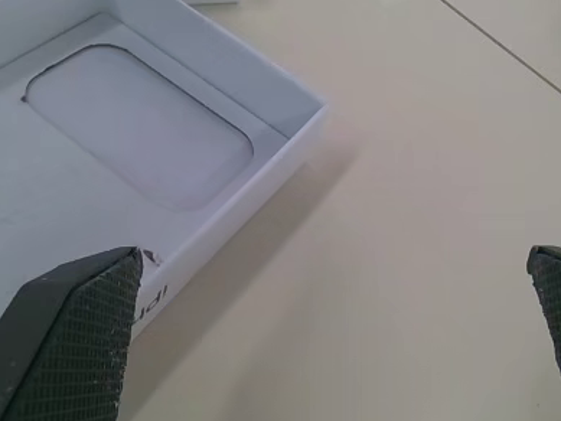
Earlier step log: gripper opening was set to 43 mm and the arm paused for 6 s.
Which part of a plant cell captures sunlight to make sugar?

The chloroplast captures sunlight to make sugar.

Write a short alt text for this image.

A robot gripper's black textured fingers frame a beige surface with an open white box on the left.

I want to know how far the point at (339,165) is from the camera. Answer in a sentence.

The camera is 205 mm from the point at (339,165).

What's the depth to the point at (51,157)? Tell me briefly.

176 mm or so.

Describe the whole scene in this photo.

A shallow white open box with a rounded rectangular panel in its base sits on a plain beige surface, with dark lettering on its outer side. Black, textured gripper fingers show at the left and right edges. A thin dark line crosses the surface in the upper right corner.

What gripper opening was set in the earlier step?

The gripper opening was set to 43 mm.

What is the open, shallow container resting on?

A pale beige surface

